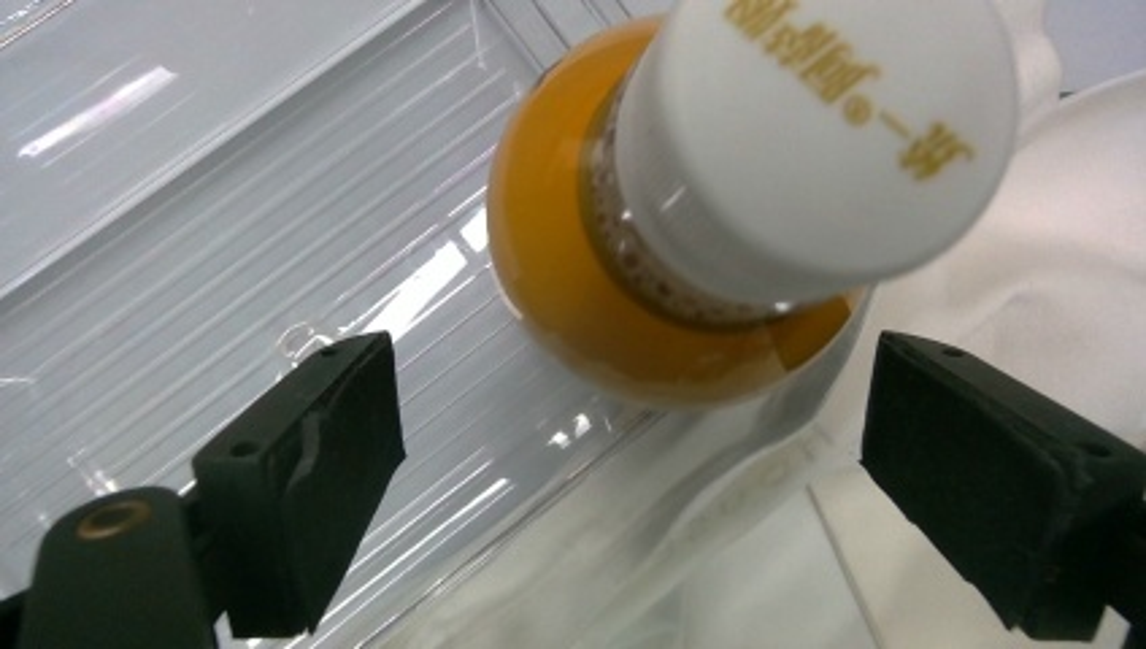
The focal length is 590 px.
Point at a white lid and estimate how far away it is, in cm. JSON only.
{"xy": [817, 117], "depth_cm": 5.7}
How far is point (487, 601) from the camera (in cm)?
14.6
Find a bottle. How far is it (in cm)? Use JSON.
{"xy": [752, 152], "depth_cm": 5.8}
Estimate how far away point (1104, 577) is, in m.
0.065
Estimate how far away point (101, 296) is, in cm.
20.0
